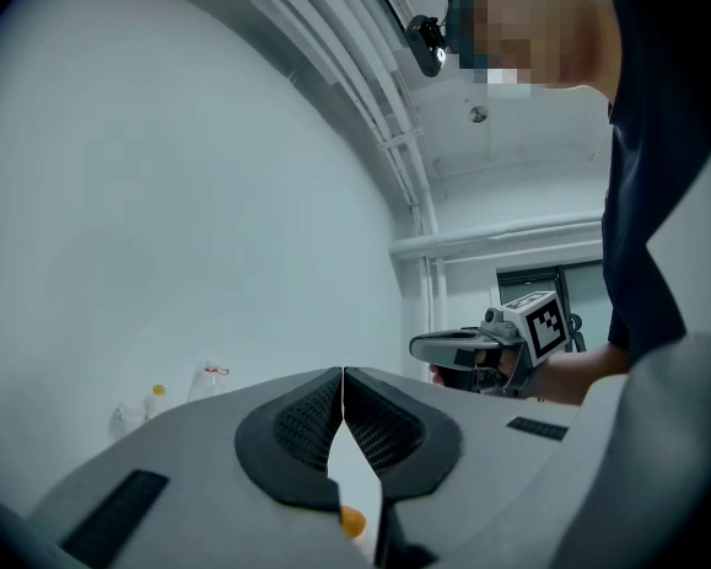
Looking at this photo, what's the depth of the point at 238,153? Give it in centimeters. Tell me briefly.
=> In this image, the depth of the point at 238,153 is roughly 55.9 cm.
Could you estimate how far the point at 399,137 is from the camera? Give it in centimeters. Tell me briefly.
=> Looking through the camera, the point at 399,137 is about 140.4 cm away.
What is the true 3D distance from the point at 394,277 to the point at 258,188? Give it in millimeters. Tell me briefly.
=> The Euclidean distance from the point at 394,277 to the point at 258,188 measures 1808 mm.
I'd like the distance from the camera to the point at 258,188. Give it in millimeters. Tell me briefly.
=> The distance from the camera to the point at 258,188 is 652 mm.
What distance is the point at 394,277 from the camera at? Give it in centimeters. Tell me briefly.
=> The point at 394,277 is at a depth of 220.6 cm.
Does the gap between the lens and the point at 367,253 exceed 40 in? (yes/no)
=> Yes
